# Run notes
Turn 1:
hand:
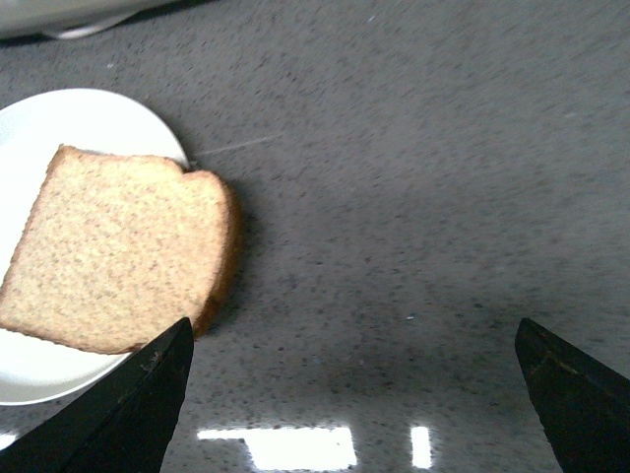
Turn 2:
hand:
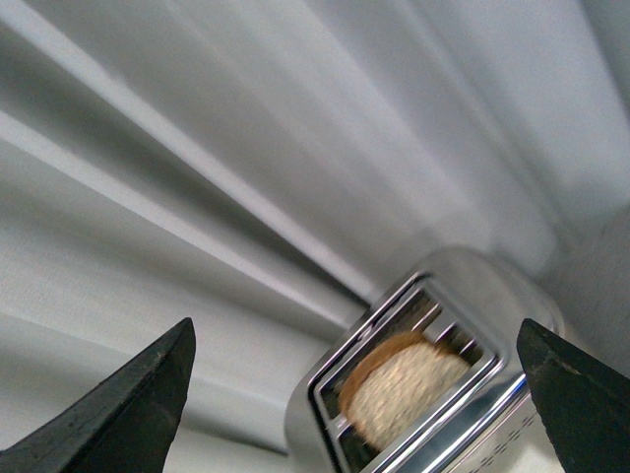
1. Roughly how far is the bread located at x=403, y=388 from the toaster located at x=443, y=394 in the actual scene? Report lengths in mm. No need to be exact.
31
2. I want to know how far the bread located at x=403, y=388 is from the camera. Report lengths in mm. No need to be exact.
303
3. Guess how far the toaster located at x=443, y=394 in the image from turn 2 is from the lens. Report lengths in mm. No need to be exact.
286
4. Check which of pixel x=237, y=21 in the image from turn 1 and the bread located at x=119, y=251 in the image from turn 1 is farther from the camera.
pixel x=237, y=21 in the image from turn 1
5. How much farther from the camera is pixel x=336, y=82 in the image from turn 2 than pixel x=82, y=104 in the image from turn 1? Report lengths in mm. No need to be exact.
86
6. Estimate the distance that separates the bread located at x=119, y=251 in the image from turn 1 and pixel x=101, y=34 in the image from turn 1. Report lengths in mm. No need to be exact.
183
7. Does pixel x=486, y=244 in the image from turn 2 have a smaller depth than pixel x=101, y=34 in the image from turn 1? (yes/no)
No
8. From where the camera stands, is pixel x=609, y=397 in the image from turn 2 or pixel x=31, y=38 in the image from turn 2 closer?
pixel x=609, y=397 in the image from turn 2
